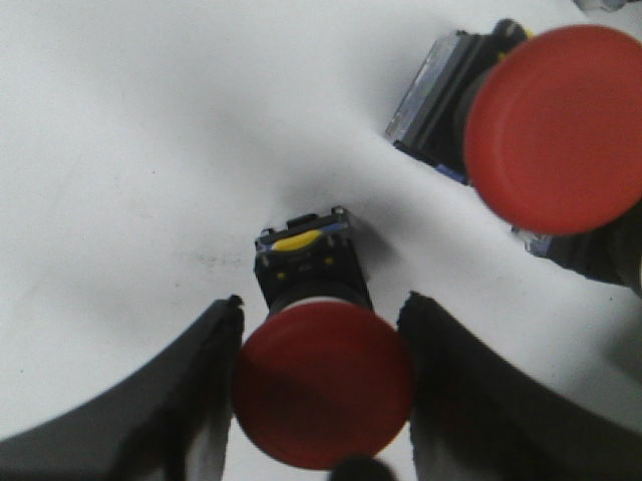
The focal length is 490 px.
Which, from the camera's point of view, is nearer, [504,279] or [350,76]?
[350,76]

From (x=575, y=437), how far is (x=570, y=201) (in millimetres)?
48

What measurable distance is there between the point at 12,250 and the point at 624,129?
0.178 m

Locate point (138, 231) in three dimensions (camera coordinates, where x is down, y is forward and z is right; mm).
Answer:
(4, 168, -62)

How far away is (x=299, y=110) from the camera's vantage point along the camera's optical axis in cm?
16.1

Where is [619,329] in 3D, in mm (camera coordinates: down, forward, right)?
(42, 191, 114)

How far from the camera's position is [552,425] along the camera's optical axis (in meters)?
0.063

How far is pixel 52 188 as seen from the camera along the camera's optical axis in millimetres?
162

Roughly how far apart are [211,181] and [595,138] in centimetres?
11.4

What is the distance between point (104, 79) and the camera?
0.154 meters

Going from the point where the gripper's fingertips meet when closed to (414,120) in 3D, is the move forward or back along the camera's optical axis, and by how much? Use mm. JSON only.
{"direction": "forward", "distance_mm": 18}

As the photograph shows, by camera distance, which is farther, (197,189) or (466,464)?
(197,189)

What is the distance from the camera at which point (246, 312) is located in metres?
0.179

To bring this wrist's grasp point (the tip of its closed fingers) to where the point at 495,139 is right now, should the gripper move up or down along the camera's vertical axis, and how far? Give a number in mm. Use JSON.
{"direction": "up", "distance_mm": 48}

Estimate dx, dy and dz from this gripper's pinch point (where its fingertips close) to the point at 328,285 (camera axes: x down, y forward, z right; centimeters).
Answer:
(-1.6, 1.2, 0.2)

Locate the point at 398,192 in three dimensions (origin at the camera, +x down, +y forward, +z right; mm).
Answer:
(-9, 171, 27)

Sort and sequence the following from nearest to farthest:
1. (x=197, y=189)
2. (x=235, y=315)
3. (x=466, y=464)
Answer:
(x=466, y=464) < (x=235, y=315) < (x=197, y=189)

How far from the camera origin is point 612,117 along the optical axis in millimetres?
90

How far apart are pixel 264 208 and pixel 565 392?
14.0 cm

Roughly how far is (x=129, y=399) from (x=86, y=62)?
0.392 feet

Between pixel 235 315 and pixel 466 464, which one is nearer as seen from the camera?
pixel 466 464

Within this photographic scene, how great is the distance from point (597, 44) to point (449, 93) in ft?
0.134

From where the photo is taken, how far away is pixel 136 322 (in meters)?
0.178

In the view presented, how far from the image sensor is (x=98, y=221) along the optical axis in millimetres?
166

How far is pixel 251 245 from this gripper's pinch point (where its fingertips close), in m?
0.066

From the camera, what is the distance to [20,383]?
0.595ft

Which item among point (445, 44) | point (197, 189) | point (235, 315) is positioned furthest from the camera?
point (197, 189)
